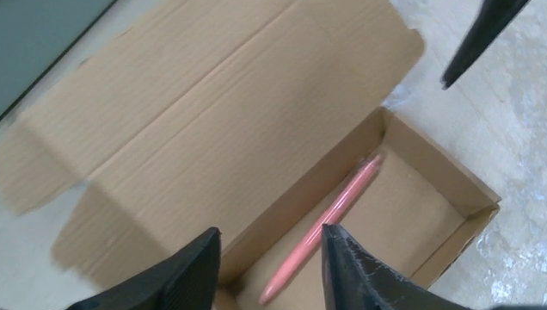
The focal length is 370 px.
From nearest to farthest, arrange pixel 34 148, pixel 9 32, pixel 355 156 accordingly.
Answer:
pixel 34 148 < pixel 355 156 < pixel 9 32

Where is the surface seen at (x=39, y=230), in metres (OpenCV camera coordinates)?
(-0.202, 0.065, 0.327)

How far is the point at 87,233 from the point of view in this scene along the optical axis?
208mm

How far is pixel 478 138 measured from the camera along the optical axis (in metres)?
0.287

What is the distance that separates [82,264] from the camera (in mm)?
199

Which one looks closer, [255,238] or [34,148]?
[34,148]

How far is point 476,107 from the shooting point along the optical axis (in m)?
0.296

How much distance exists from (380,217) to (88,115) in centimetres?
21.0

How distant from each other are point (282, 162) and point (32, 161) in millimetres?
144

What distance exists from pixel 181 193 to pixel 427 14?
26.9cm

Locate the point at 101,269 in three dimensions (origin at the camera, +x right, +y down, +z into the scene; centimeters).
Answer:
(-9.3, 6.3, 20.4)

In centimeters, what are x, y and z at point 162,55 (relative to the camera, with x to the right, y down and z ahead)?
(-6.6, -5.9, 22.5)

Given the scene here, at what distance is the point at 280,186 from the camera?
0.803 ft

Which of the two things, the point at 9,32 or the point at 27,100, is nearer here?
the point at 9,32

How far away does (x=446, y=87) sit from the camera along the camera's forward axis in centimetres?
15.2

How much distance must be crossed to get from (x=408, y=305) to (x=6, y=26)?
0.377 meters

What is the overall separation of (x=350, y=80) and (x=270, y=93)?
0.182ft

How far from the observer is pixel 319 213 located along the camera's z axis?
0.288m

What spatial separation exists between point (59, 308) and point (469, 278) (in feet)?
1.044

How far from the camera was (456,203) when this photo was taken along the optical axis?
10.49 inches

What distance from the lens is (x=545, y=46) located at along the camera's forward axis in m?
0.303

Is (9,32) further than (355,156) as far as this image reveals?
Yes

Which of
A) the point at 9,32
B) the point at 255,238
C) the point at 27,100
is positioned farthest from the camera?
the point at 27,100
